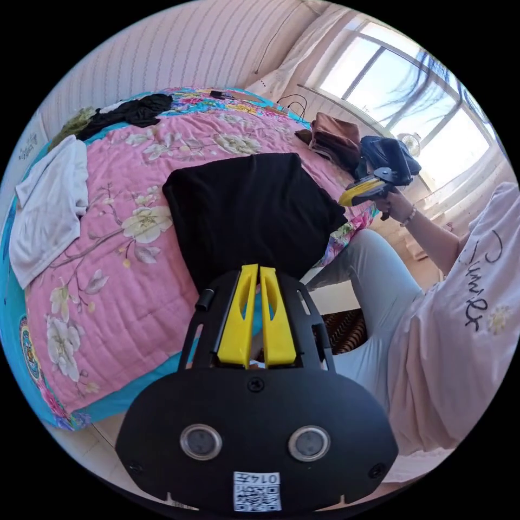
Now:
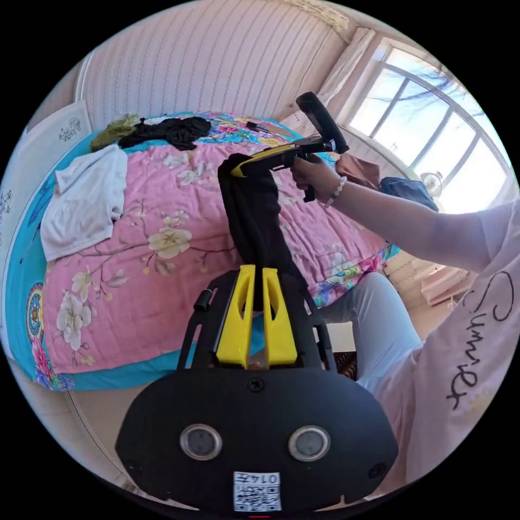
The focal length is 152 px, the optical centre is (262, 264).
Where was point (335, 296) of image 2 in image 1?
[333, 254]
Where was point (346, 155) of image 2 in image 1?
[323, 115]
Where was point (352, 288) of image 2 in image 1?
[346, 247]
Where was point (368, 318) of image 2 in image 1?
[367, 274]
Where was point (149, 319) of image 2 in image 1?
[144, 320]
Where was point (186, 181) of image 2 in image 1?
[154, 155]
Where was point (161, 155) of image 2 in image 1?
[122, 136]
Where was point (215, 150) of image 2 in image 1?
[182, 121]
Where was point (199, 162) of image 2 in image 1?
[165, 134]
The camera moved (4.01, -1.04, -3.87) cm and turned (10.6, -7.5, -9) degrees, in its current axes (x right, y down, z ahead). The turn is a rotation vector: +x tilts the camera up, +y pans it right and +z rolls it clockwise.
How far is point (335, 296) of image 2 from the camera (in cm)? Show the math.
Same point in image 1: (333, 254)
Lens distortion: too large to triangulate
Depth: about 47.0 cm
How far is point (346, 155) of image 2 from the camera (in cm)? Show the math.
Same point in image 1: (323, 115)
Lens distortion: too large to triangulate
Depth: about 68.4 cm
